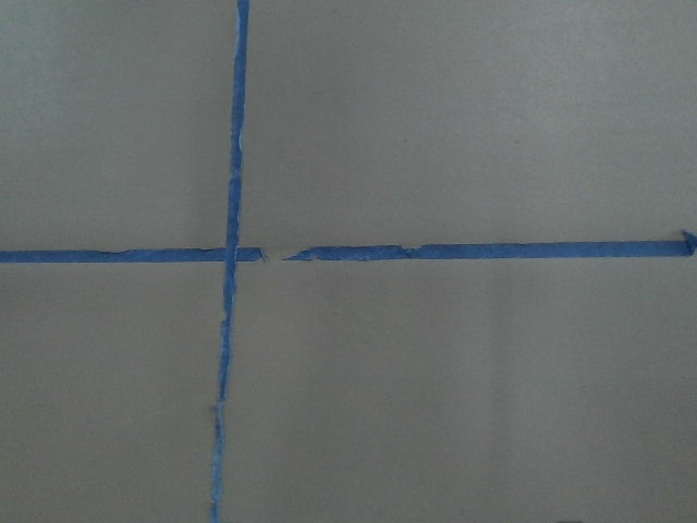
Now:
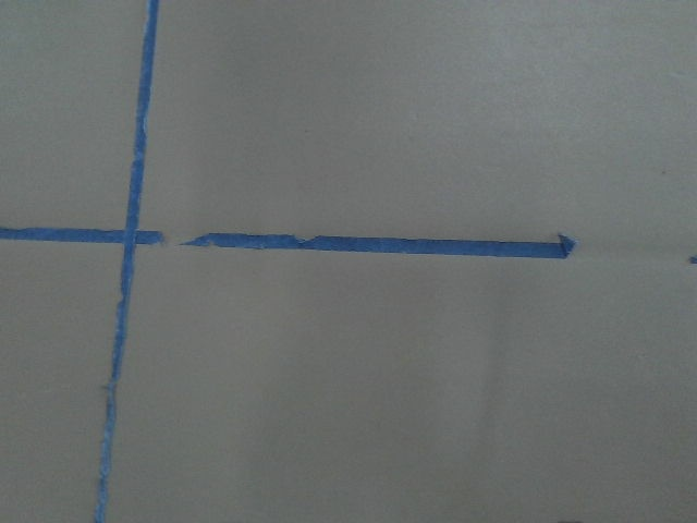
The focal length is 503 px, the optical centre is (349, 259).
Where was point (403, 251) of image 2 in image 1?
[517, 256]
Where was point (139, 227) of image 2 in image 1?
[240, 244]
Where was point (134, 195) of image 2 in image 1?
[233, 213]
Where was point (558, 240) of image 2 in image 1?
[682, 237]
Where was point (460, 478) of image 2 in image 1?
[596, 490]
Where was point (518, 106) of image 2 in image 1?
[627, 103]
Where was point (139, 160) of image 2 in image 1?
[237, 178]
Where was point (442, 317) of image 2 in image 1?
[564, 322]
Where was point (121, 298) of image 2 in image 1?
[225, 316]
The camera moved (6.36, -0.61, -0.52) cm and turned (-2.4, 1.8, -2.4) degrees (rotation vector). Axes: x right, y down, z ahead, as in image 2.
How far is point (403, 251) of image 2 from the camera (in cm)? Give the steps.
Same point in image 1: (517, 256)
Lens distortion: small
With the camera's turn undone = (517, 256) rotated by (2.4, -1.8, 2.4) degrees = (500, 242)
Shift in x = 500 - 403 = 97 px
Pixels from centre = 500 - 349 = 151 px
Depth = (focal length * move right - pixels from centre * move ahead) / shift = (503 * 6.36 - 151 * (-0.52)) / 97 = (3199.08 - (-78.52)) / 97 = 3277.6 / 97 = 33.8 cm
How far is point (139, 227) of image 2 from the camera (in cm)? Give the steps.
Same point in image 1: (240, 244)
Lens distortion: small
With the camera's turn undone = (240, 244) rotated by (2.4, -1.8, 2.4) degrees = (224, 218)
Shift in x = 224 - 139 = 85 px
Pixels from centre = 224 - 349 = -125 px
Depth = (focal length * move right - pixels from centre * move ahead) / shift = (503 * 6.36 - (-125) * (-0.52)) / 85 = (3199.08 - 65) / 85 = 3134.08 / 85 = 36.9 cm
